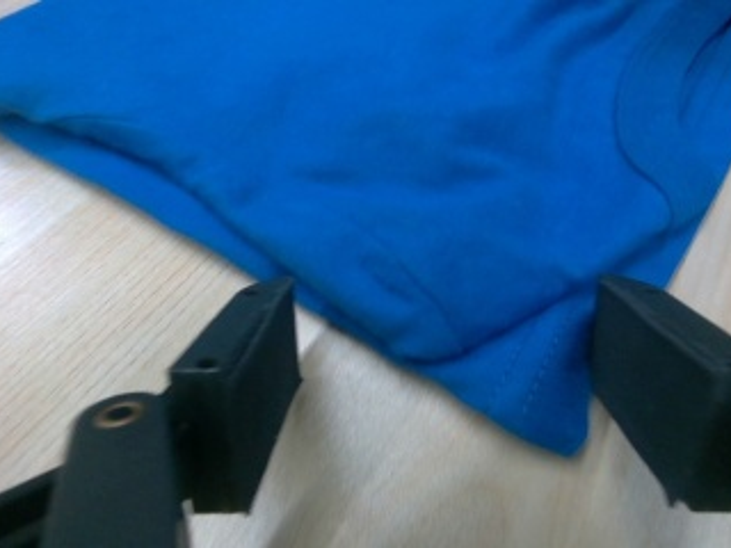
Q1. Which sits further from the lens, the surface at (x=188, y=389) or the surface at (x=446, y=304)?
A1. The surface at (x=446, y=304) sits farther back.

Q2. Work out how far the surface at (x=446, y=304) is from the surface at (x=97, y=284).
A2. 3.5 inches or so.

Q3. Please estimate how far the surface at (x=656, y=281) lies from the surface at (x=62, y=416).
A3. Just about 5.0 inches.

Q4. Depth to the surface at (x=656, y=281), please.
A4. Estimated at 3.8 inches.

Q5. Can you tell how far the surface at (x=302, y=55) is from the camera?
A5. It's 5.6 inches away.

Q6. How far is the surface at (x=62, y=416) from me, looking through this camera?
A6. It's 4.3 inches away.

Q7. need distance the surface at (x=188, y=389) to the surface at (x=302, y=55)
A7. Around 4.3 inches.

